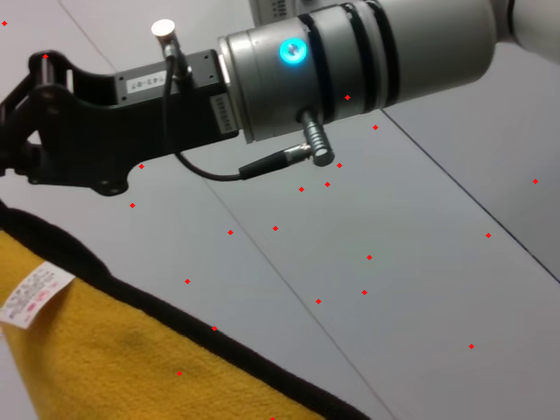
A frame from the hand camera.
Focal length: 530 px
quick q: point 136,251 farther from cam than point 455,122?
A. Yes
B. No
B.
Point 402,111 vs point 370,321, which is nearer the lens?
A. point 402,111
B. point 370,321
B.
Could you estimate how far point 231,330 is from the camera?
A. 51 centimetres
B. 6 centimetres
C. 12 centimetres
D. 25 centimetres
A.
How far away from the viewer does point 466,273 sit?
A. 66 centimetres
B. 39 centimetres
A.
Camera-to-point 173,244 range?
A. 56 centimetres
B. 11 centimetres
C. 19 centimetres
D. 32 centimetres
A.
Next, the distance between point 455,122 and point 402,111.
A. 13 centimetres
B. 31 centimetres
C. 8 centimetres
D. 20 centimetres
C.
